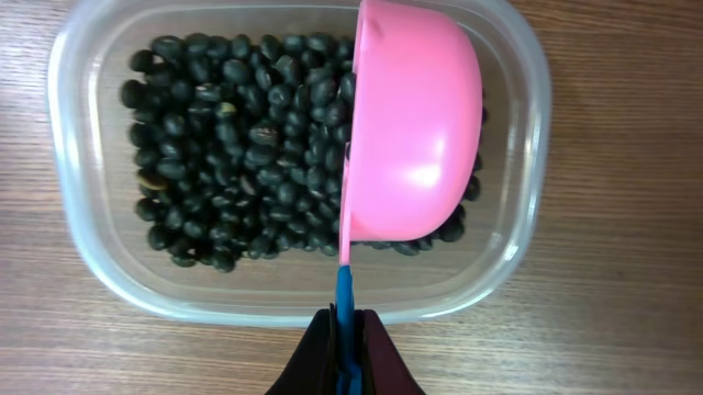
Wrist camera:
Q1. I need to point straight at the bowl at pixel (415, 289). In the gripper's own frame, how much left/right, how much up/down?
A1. Right 0.039m; down 0.066m

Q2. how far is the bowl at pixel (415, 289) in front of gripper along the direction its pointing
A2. 0.097m

